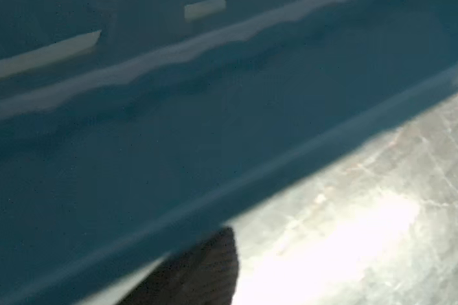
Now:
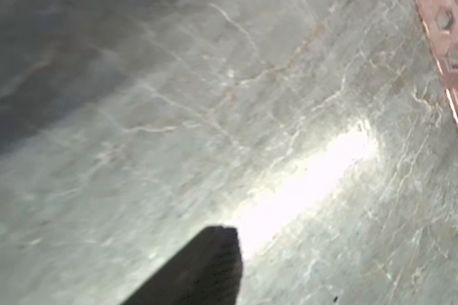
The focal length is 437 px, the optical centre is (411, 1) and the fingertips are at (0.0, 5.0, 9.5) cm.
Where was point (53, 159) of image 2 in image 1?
[382, 214]
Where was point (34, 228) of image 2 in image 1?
[363, 267]
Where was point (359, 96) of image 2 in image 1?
out of view
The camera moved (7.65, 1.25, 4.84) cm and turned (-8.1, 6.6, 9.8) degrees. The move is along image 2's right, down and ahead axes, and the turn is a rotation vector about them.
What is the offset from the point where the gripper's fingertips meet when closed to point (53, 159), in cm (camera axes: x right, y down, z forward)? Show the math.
Match in image 1: (382, 214)
Lens distortion: small
Corrected for the turn = (382, 214) rotated by (8.1, -6.6, -9.8) degrees = (364, 150)
Shift in x = 364 − 53 = 311 px
Pixels from centre = 364 − 411 = -47 px
Depth = (focal length × move right − pixels from centre × move ahead) ÷ shift = (437 × 7.65 − (-47) × 4.84) ÷ 311 = (3343.05 − (-227.48)) ÷ 311 = 3570.53 ÷ 311 = 11.5 cm
Right of the camera ≈ -9.5 cm
Down from the camera ≈ 3.9 cm
From the fingertips = (right, down, depth) − fingertips = (-9.5, 3.9, 11.5) − (0.0, 5.0, 9.5) = (-9.5, -1.1, 2.0) cm
Between the fingers? no
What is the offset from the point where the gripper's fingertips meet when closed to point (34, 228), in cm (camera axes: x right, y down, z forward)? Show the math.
Match in image 1: (363, 267)
Lens distortion: small
Corrected for the turn = (363, 267) rotated by (8.1, -6.6, -9.8) degrees = (355, 200)
Shift in x = 355 − 34 = 321 px
Pixels from centre = 355 − 411 = -56 px
Depth = (focal length × move right − pixels from centre × move ahead) ÷ shift = (437 × 7.65 − (-56) × 4.84) ÷ 321 = (3343.05 − (-271.04)) ÷ 321 = 3614.09 ÷ 321 = 11.3 cm
Right of the camera ≈ -9.8 cm
Down from the camera ≈ 5.5 cm
From the fingertips = (right, down, depth) − fingertips = (-9.8, 5.5, 11.3) − (0.0, 5.0, 9.5) = (-9.8, 0.5, 1.8) cm
Between the fingers? no
